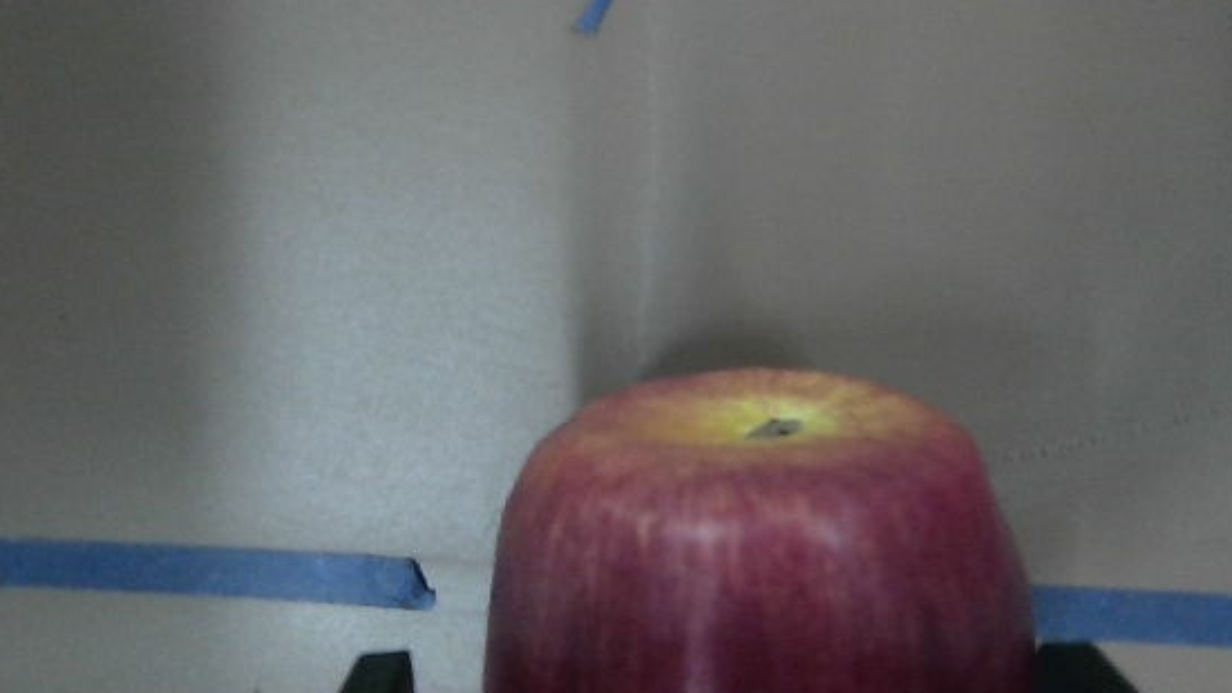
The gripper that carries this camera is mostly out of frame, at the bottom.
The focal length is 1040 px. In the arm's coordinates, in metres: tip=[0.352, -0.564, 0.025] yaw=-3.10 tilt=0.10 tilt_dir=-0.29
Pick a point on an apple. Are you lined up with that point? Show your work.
Apple: pixel (763, 631)
Going straight down, the gripper lands at: (718, 671)
Offset right in the image ≈ 0.007 m
Offset up in the image ≈ 0.022 m
Image right, in the arm's axes = (cos(yaw), sin(yaw)) = (cos(-3.10), sin(-3.10)) = (-0.999, -0.042)
Image up, in the arm's axes = (-sin(yaw), cos(yaw)) = (0.042, -0.999)
Move = offset right × image right + offset up × image up = 0.007 × (-0.999, -0.042) + 0.022 × (0.042, -0.999) = (-0.006, -0.022) m
Goal = tip + move = (0.352, -0.564) + (-0.006, -0.022) = (0.346, -0.586) m
Length of the move = √((-0.006)² + (-0.022)²) = 0.023 m
Lined up (within 0.02 m)? 0.023 ≥ 0.02, so no
